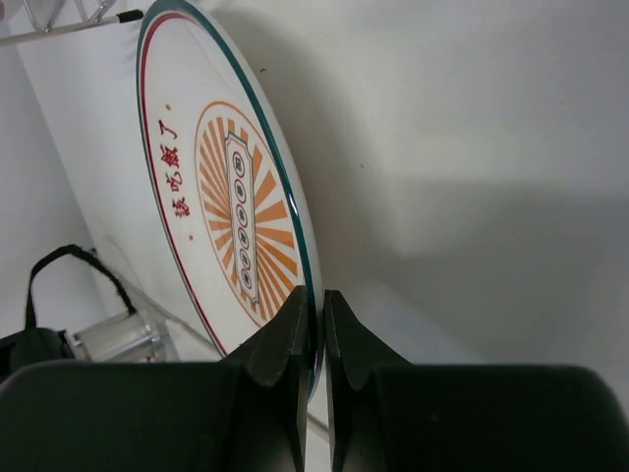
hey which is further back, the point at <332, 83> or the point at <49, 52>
the point at <49, 52>
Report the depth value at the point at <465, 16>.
around 0.099m
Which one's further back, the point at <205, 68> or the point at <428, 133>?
the point at <205, 68>
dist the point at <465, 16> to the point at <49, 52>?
around 0.499m
